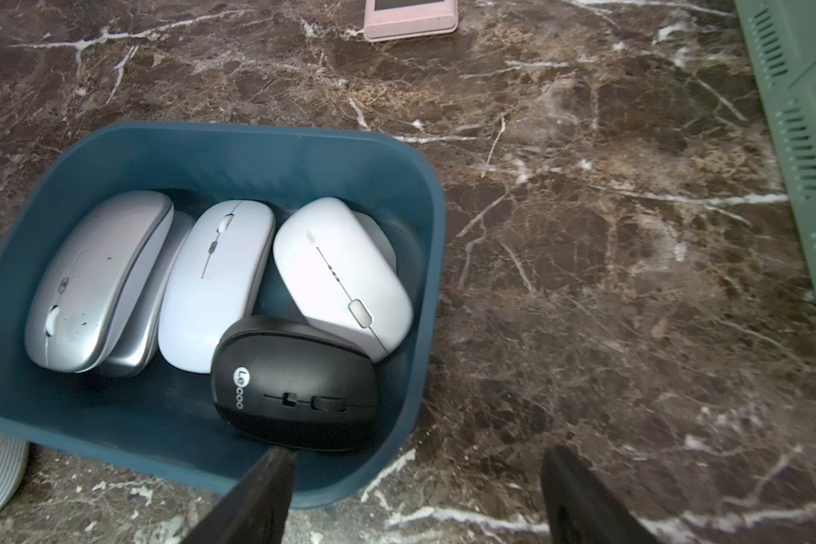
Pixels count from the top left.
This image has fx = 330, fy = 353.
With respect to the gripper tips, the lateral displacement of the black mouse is 5.8 centimeters left.
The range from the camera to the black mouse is 16.4 centimeters.
